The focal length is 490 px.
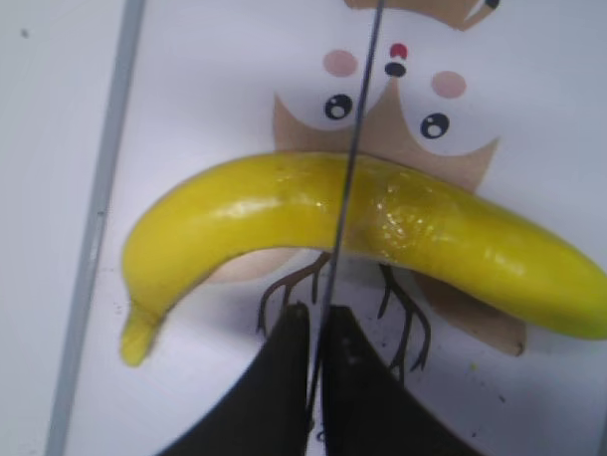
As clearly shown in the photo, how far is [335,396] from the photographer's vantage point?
0.284 ft

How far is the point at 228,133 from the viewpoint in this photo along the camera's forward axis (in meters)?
0.194

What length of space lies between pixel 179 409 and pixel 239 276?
5.9 centimetres

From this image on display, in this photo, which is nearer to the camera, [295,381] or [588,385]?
[295,381]

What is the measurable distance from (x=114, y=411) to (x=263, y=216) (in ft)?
0.355

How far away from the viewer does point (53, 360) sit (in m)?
0.208

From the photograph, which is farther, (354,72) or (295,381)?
(354,72)

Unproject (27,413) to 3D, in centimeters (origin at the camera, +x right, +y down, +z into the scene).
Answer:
(-11.6, 7.8, 21.1)

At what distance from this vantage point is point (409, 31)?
18.8cm

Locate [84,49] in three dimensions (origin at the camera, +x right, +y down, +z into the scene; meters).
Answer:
(-0.089, -0.073, 0.200)

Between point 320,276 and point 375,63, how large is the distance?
8.6 cm

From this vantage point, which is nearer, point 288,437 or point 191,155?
point 288,437

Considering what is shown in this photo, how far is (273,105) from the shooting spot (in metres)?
0.192

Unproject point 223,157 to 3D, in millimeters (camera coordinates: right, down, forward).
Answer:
(-32, -28, 195)

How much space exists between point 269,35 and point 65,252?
12.1 cm

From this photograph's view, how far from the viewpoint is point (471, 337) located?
19.3cm

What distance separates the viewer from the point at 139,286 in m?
0.176

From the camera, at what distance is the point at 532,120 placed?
189 millimetres

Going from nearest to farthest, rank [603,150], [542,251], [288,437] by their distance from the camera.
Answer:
[288,437] < [542,251] < [603,150]

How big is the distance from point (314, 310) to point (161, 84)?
0.108 m

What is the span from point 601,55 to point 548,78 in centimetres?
2.3

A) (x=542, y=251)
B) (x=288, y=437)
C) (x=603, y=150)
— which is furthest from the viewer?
(x=603, y=150)

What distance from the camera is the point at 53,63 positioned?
20.1 centimetres
